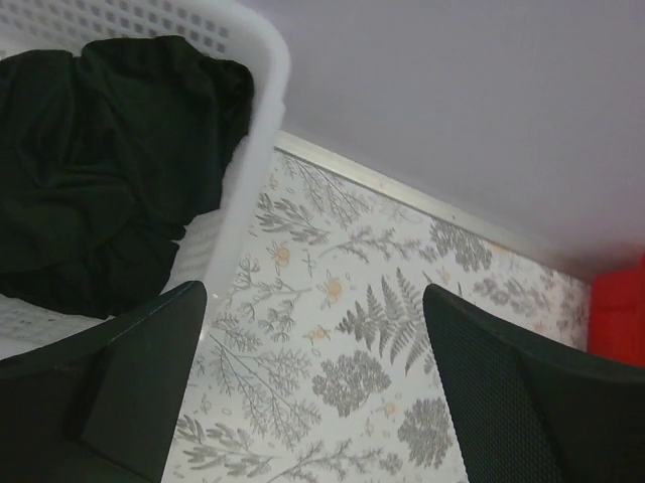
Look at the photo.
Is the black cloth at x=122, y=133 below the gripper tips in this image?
no
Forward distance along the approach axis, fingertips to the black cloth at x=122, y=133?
162 millimetres
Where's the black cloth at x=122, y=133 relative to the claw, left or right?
left
